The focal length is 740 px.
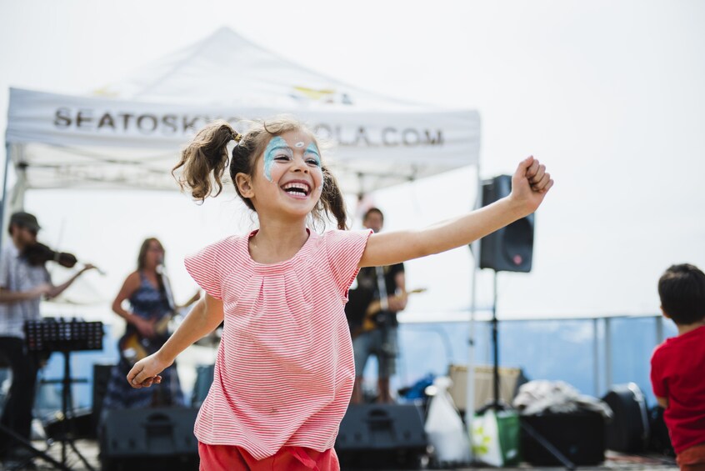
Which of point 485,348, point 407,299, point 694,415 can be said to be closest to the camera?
point 694,415

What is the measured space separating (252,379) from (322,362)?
20cm

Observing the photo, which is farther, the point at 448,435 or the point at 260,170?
the point at 448,435

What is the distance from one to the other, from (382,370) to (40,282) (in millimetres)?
2894

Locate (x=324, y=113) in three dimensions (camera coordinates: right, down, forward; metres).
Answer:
(-0.21, -0.92, 5.60)

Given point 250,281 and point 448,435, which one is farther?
point 448,435

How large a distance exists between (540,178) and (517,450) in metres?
4.86

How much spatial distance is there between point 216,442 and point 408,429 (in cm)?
393

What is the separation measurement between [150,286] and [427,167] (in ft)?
9.74

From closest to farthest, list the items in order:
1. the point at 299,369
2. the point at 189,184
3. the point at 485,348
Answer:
the point at 299,369
the point at 189,184
the point at 485,348

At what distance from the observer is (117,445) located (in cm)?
518

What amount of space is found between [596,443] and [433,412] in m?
1.43

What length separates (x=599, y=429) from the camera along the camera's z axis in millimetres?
6176

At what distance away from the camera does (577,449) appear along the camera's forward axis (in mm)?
6117

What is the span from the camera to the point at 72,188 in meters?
7.65

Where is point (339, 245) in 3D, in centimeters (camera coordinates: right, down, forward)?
(-4, 3, 202)

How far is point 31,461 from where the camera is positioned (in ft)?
18.9

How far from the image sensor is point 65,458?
5.13 m

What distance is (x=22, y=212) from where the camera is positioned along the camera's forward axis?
5797 mm

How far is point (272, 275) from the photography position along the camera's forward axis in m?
2.01

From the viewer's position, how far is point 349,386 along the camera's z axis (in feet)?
6.66

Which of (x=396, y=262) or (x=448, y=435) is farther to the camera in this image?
(x=448, y=435)

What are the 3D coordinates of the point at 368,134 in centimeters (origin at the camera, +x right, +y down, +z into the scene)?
(12, -77, 566)
